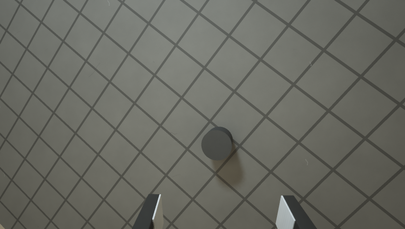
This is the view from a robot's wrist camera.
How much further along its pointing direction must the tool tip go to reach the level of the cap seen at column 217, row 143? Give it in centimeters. 9.6 centimeters along the approach axis.
